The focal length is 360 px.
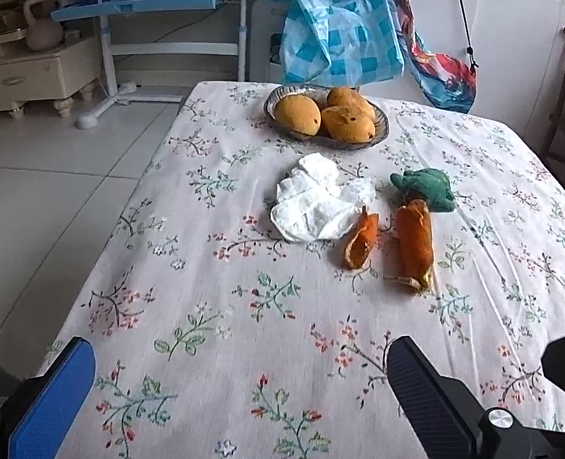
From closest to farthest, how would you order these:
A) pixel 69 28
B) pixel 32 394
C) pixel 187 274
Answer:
pixel 32 394
pixel 187 274
pixel 69 28

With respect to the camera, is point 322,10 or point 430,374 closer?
point 430,374

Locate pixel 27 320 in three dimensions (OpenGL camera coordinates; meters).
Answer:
(-0.546, -0.198, -0.629)

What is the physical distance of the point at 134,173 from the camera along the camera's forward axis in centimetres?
105.9

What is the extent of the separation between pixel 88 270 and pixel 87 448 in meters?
0.715

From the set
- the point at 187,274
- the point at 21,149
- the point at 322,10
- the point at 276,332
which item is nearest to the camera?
the point at 276,332

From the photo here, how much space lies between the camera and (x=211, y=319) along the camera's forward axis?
20.7 cm

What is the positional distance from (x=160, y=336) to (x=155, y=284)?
0.038 m

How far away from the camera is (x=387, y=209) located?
0.314 m

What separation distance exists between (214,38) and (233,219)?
1.341 metres

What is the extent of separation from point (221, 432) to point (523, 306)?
243 mm

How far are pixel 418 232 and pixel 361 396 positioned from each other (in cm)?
13.1

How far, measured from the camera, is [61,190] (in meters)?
0.962

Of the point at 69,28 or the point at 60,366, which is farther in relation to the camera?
the point at 69,28

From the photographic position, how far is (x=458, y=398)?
0.252ft

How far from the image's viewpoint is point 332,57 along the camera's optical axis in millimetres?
1077

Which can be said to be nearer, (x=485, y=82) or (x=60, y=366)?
(x=60, y=366)

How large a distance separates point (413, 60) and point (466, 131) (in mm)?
816

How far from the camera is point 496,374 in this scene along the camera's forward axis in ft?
0.642

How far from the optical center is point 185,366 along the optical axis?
181 millimetres

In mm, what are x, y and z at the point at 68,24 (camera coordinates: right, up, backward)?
(-922, 935, -1232)

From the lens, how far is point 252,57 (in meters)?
1.283

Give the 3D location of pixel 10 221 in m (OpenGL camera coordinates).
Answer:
(-0.780, 0.028, -0.840)
